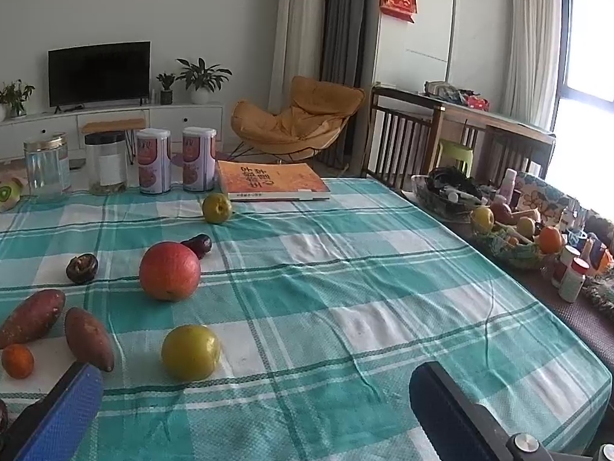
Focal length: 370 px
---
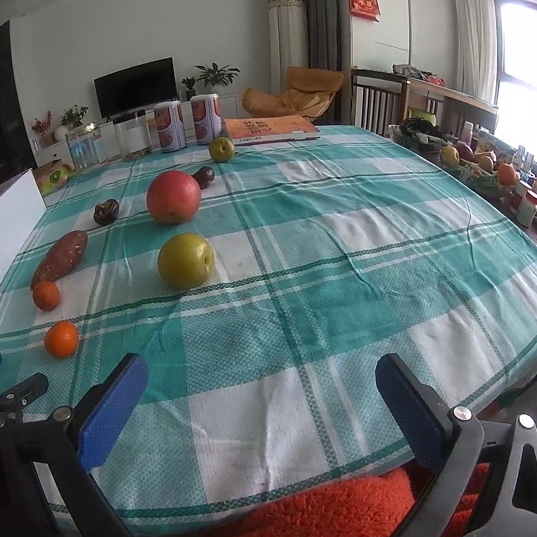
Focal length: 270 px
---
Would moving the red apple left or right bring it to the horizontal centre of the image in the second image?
right

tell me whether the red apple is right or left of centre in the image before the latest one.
left

